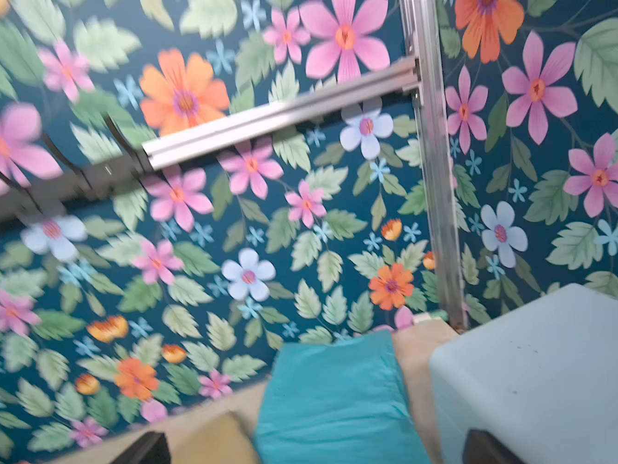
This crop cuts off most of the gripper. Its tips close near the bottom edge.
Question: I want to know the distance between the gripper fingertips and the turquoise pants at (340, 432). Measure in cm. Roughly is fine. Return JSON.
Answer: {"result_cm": 31}

